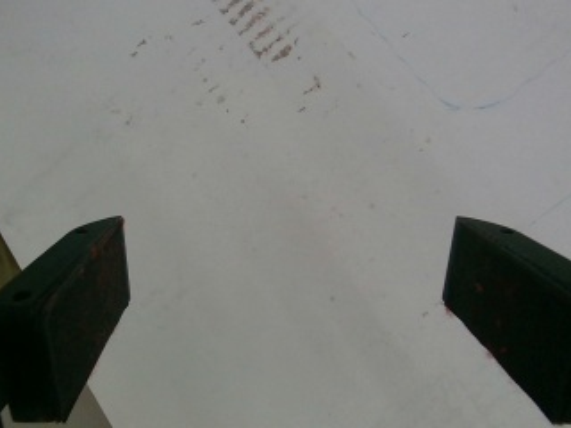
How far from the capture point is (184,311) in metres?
0.246

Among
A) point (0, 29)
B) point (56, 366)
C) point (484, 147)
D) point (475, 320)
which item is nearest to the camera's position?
point (56, 366)

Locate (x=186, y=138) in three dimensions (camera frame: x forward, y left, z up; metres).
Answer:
(0.261, 0.068, 0.052)

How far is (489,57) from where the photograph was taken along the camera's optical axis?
259 millimetres

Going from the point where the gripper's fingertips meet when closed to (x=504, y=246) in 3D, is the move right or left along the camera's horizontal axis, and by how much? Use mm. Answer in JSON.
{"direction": "right", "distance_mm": 48}

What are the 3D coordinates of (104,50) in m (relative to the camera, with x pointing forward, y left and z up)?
(0.271, 0.133, 0.120)

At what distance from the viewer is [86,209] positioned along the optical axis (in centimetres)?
25.8

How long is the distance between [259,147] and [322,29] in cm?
9.2

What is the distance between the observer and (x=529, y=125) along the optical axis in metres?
0.252

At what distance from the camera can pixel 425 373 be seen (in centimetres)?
23.6

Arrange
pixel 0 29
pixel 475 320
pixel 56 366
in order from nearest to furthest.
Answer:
pixel 56 366
pixel 475 320
pixel 0 29

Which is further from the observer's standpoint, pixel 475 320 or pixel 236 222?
pixel 236 222

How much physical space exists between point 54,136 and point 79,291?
9.60 inches

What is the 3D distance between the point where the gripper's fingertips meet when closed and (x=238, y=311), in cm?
14.5

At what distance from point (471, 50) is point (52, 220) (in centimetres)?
30.4

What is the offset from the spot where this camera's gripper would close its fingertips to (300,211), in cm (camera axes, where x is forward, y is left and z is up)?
(13.8, -1.1, 1.0)

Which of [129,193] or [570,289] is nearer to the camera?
[570,289]

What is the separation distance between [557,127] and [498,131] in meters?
0.034

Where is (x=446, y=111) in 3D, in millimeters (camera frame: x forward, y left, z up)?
(256, -102, 65)

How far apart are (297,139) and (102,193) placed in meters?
0.139

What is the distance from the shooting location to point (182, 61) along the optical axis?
26.7 cm

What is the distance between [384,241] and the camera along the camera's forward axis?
0.809 feet

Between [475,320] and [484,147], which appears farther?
[484,147]

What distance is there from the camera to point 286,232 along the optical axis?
250mm

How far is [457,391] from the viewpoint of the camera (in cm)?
23.4

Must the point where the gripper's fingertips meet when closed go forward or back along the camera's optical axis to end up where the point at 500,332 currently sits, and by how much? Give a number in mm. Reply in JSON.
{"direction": "back", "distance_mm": 25}

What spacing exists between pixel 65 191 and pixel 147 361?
131mm
